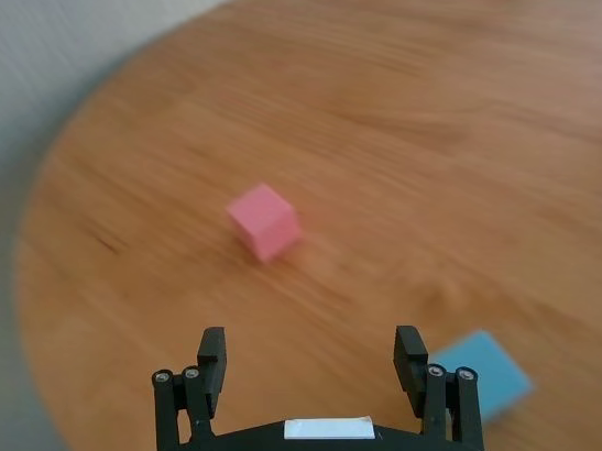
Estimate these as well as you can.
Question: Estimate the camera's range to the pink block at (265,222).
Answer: 25.5 cm

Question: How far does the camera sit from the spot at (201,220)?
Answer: 30.3 cm

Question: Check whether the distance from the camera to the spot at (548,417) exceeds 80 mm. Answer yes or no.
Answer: Yes

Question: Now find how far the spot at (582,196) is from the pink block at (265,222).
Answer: 19.9 cm

